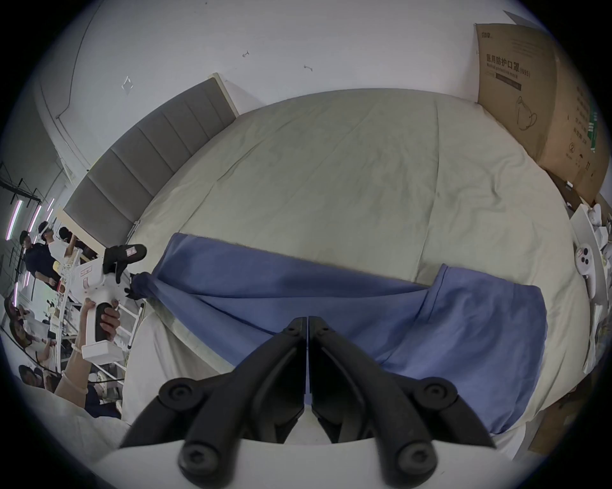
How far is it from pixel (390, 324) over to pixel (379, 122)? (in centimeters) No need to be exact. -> About 49 centimeters, straight-line.
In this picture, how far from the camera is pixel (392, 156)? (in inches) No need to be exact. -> Around 12 inches.
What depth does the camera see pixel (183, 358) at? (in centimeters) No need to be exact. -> The depth is 20 centimeters.
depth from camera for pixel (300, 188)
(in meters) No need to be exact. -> Around 0.32 meters.
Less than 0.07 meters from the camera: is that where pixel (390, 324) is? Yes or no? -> No
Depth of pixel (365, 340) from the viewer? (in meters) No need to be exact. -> 0.16 meters or so.
